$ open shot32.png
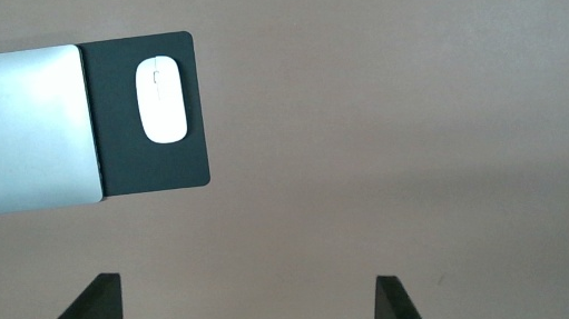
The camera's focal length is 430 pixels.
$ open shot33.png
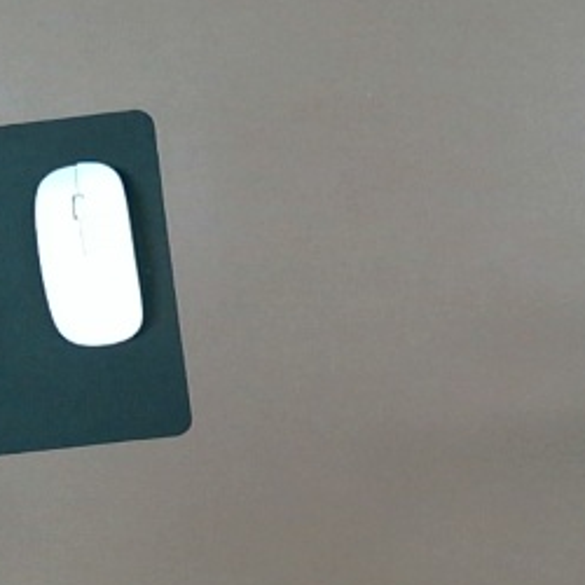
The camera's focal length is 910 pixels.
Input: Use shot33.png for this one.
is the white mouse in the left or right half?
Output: Left.
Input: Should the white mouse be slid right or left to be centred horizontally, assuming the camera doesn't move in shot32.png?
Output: Right.
